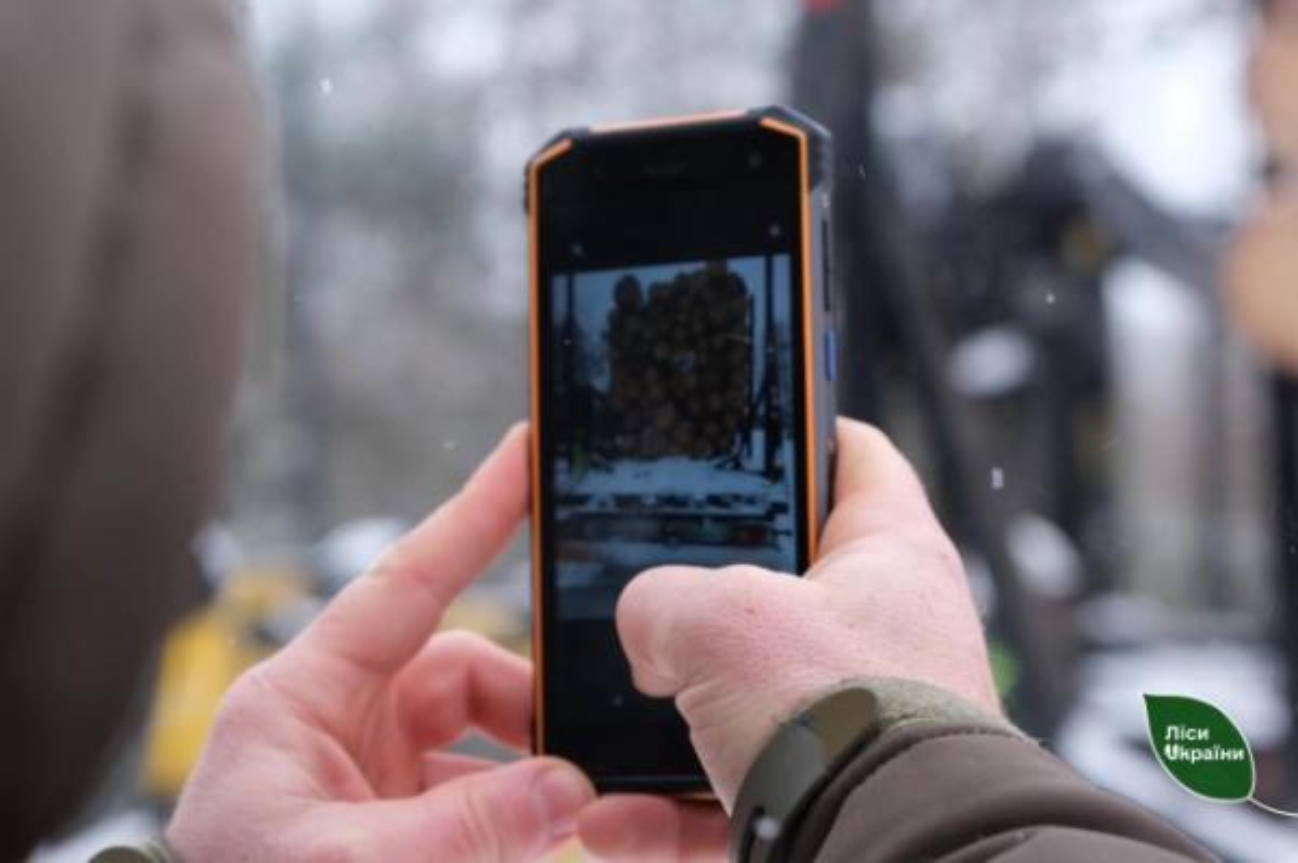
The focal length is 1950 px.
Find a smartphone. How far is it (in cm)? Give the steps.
Location: (669, 394)
Edge pixels: (604, 790), (714, 115)
Size in the image = √((714 - 604)² + (790 - 115)²) = 684 px
True size ≈ 15.5 cm
Distance = focal length × true size / size in the image = 1950 × 15.5 / 684 = 44.2 cm
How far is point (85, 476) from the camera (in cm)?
27.4
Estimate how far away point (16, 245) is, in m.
0.269
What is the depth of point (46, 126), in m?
0.273
